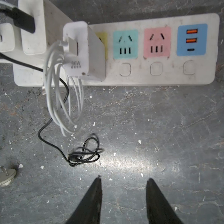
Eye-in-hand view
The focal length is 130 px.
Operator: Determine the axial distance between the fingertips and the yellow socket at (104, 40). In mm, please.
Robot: 133 millimetres
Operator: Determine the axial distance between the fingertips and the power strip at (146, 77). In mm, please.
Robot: 110 millimetres
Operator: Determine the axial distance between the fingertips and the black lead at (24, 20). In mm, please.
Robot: 78 millimetres
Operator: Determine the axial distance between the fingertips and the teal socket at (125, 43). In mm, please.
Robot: 128 millimetres
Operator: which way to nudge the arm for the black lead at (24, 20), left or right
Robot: left
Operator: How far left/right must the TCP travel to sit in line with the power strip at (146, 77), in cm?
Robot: right: 2.7 centimetres
